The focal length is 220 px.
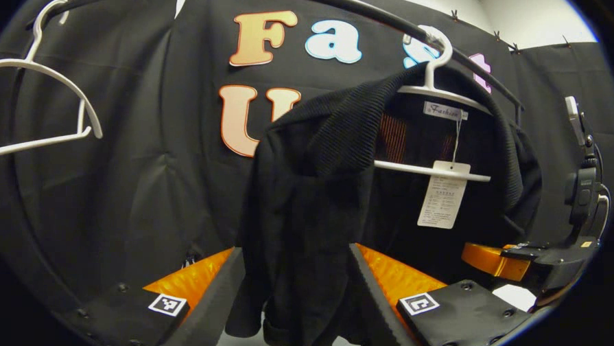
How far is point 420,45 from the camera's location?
2.437 feet

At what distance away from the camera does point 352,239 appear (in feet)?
0.758

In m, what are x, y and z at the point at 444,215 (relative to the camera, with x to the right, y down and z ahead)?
(0.166, 0.063, 0.224)

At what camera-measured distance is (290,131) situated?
0.885ft

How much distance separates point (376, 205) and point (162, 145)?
96.4 centimetres

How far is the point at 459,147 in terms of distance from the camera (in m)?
0.205

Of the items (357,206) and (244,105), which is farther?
(244,105)

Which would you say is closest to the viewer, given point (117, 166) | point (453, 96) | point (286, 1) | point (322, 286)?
point (453, 96)

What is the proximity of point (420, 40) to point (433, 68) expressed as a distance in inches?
1.79

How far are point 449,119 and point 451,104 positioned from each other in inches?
0.79

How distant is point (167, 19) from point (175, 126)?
2.134 ft

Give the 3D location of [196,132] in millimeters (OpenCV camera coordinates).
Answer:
(-524, -206, 929)

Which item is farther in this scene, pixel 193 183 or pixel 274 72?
pixel 193 183

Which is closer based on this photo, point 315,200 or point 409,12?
point 315,200

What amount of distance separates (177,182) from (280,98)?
65.5cm

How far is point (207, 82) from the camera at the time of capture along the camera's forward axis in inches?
33.67

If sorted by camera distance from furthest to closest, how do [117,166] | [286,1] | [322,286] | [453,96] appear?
[286,1], [117,166], [322,286], [453,96]

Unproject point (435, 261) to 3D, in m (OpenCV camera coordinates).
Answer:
(0.180, 0.146, 0.245)

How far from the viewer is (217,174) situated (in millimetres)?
959

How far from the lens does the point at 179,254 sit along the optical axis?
952mm

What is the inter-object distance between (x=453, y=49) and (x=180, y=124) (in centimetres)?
103.8

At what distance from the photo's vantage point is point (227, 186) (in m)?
0.962

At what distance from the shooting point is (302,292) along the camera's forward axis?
0.843 ft
